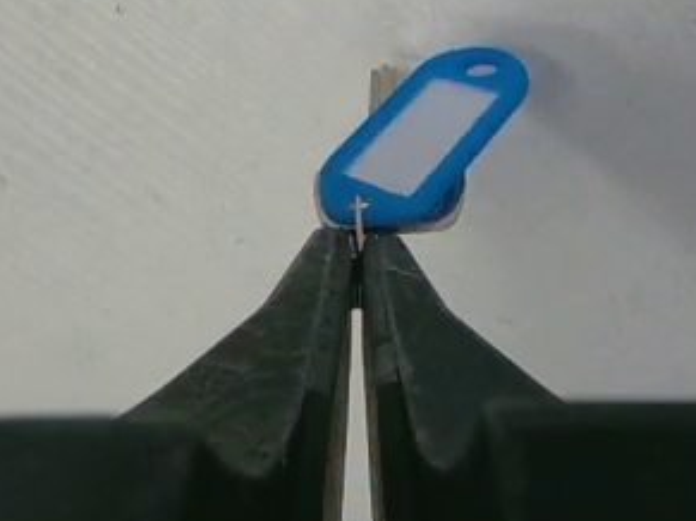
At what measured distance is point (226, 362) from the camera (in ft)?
0.309

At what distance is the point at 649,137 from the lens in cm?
19.1

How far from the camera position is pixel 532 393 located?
8.6cm

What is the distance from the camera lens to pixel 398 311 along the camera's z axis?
0.354ft

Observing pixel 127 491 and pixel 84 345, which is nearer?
pixel 127 491

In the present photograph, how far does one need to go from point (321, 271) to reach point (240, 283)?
0.116 meters

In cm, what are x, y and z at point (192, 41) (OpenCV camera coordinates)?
(-3.4, -4.8, 20.3)

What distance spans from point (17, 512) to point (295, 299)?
0.267 feet

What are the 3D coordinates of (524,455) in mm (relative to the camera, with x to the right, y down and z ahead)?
(6, 7, 34)

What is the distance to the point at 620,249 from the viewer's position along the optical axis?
0.679ft

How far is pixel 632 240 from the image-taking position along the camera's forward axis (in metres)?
0.205

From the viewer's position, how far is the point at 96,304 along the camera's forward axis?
0.837 feet

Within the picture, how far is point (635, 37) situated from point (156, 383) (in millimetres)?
159

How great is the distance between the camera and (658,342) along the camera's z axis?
0.219m

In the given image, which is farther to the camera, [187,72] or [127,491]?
[187,72]

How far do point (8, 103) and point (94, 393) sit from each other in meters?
0.090

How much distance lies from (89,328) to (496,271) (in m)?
0.113

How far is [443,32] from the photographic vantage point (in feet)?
0.617

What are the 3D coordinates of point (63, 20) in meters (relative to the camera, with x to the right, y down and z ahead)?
(-0.064, -0.054, 0.208)

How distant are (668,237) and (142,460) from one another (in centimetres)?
18.3

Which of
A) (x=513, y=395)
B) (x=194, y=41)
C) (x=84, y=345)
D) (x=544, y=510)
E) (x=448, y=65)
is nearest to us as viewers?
(x=544, y=510)

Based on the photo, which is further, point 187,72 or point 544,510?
point 187,72

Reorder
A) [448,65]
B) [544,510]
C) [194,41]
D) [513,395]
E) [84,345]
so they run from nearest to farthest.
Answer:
[544,510] < [513,395] < [448,65] < [194,41] < [84,345]
